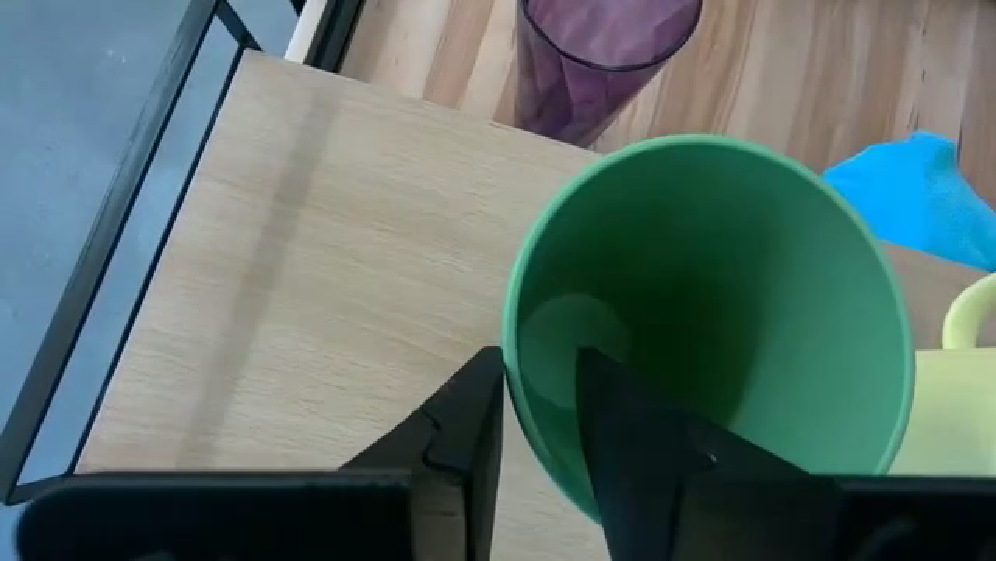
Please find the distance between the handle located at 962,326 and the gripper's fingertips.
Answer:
230 mm
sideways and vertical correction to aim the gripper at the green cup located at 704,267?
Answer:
46 mm right, then 12 mm up
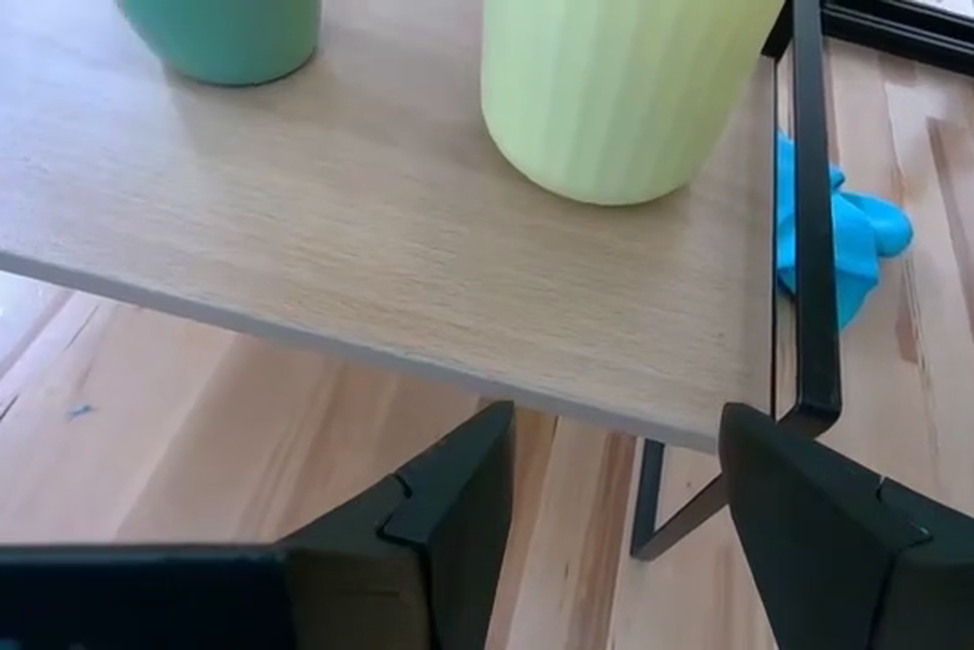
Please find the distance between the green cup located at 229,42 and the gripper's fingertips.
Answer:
184 mm
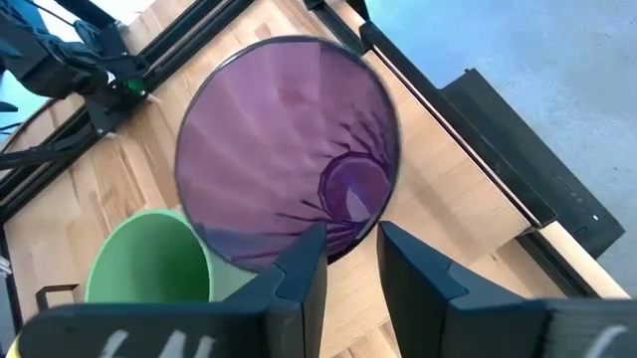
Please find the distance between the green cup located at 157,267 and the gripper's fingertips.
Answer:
162 mm
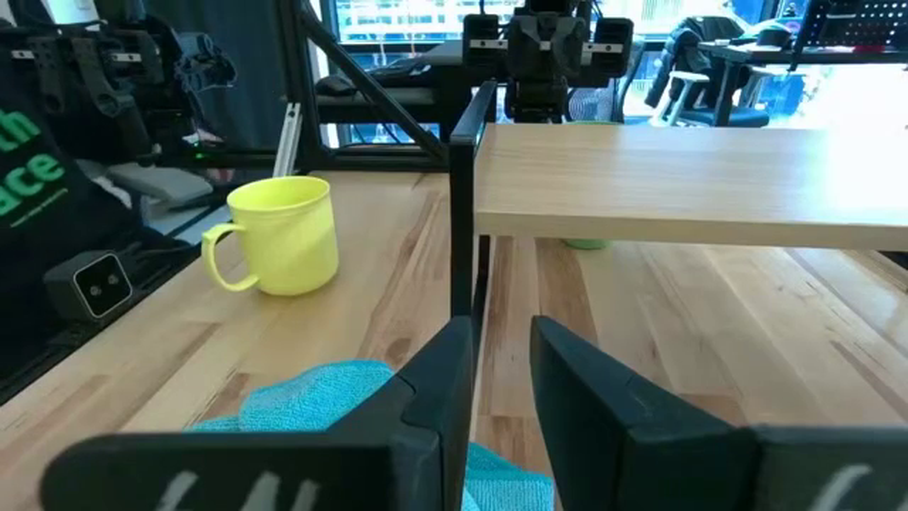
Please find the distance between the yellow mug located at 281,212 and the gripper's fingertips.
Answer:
309 mm
